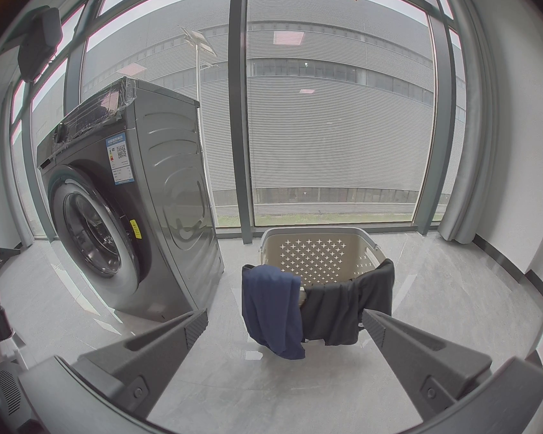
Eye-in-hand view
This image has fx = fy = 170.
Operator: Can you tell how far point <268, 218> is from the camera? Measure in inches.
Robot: Approx. 49.0 in.
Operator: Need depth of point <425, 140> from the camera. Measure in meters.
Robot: Approx. 0.947 m.
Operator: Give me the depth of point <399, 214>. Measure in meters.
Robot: Approx. 1.224 m.
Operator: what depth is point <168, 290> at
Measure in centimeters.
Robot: Approx. 46.3 cm.
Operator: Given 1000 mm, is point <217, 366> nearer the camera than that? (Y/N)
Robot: Y.
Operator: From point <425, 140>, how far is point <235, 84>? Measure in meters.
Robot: Approx. 1.413 m.
